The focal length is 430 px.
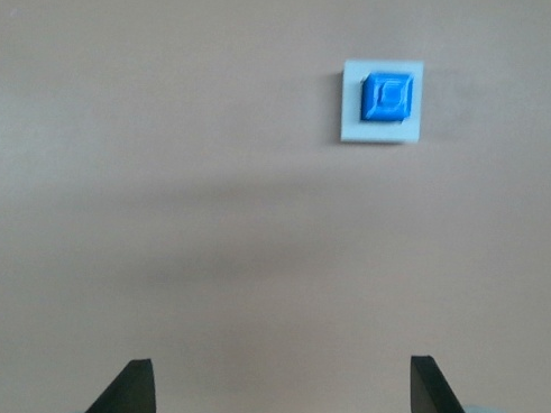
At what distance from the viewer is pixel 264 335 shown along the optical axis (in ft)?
2.086

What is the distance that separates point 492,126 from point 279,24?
314 mm

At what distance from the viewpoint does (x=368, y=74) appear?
0.495 metres

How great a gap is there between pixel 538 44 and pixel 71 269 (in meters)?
0.720

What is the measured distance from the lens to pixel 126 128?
0.617 metres

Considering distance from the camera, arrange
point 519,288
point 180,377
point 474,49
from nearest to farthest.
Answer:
point 474,49 → point 519,288 → point 180,377

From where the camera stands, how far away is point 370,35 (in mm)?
559

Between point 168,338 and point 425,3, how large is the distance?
589 millimetres

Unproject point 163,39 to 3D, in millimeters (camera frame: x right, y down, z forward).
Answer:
(-150, -224, 593)

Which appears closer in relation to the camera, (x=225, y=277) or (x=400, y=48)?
(x=400, y=48)

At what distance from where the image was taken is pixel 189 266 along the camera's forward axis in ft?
2.083

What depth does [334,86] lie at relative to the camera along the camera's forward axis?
57.4 cm

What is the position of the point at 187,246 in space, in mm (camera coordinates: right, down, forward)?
(-124, 57, 631)

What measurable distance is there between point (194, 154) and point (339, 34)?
0.254 m

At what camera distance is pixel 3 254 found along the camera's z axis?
0.667 metres

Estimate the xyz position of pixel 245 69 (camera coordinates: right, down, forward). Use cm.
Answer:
(-4.0, -18.5, 58.5)

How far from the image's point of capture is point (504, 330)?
59.2 centimetres

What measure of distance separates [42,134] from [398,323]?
0.572m

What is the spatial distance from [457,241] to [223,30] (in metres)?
0.428

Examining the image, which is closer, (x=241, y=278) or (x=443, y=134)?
(x=443, y=134)

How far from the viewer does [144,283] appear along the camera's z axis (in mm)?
647

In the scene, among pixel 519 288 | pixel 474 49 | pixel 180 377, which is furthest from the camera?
pixel 180 377
